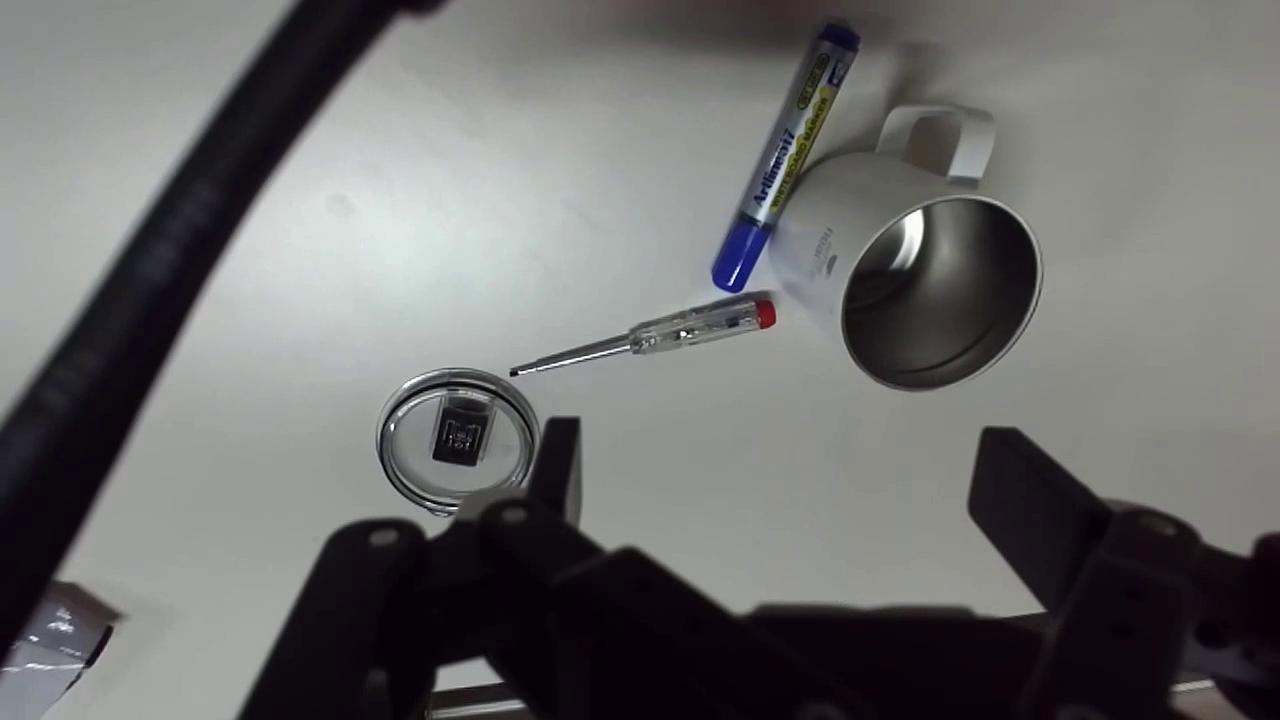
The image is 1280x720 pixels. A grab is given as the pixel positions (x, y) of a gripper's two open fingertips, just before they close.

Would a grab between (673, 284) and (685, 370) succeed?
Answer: Yes

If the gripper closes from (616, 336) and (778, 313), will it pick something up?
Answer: No

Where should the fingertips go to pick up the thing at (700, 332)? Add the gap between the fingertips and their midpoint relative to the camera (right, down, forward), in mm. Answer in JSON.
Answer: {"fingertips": [[676, 295], [688, 359]], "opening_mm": 38, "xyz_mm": [20, -18, 384]}

